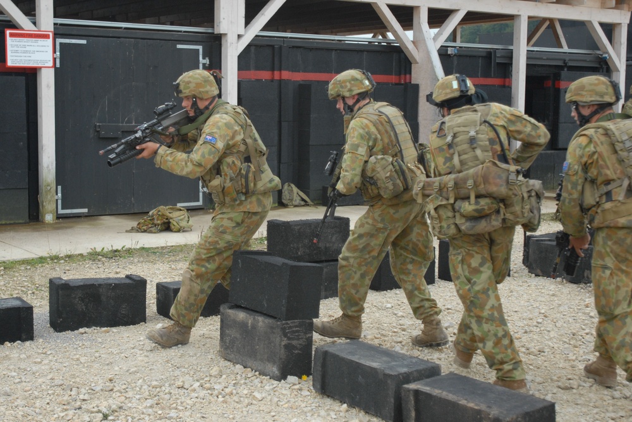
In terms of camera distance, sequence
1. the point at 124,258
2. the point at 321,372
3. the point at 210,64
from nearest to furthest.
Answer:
1. the point at 321,372
2. the point at 124,258
3. the point at 210,64

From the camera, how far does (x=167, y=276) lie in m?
7.85

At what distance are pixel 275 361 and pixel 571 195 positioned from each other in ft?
6.90

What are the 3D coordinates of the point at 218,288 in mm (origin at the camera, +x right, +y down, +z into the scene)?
(-793, 626, 6375)

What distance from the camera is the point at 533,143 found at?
4922 millimetres

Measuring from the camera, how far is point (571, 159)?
4.85 meters

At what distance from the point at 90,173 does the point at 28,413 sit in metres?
6.60

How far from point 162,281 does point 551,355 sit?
11.7 ft

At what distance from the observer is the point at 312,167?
12.3 m

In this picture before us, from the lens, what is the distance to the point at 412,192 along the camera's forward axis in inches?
212

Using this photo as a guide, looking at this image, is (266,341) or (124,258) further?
(124,258)

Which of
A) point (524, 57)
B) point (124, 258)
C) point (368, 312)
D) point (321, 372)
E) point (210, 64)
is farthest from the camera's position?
point (524, 57)

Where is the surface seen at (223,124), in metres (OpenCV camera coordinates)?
(-0.63, -0.59, 5.37)

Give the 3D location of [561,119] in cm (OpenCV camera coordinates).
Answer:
(472, -176, 1509)

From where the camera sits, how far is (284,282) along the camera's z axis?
190 inches

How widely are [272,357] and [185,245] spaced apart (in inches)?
178

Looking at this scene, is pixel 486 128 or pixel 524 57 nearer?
pixel 486 128

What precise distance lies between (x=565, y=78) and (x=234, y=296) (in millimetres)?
11539

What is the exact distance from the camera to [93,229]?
9945mm

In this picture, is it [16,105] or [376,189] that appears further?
[16,105]

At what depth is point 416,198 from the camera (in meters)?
5.04

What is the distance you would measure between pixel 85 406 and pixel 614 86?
12.3 feet

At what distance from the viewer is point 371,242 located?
5.50 m
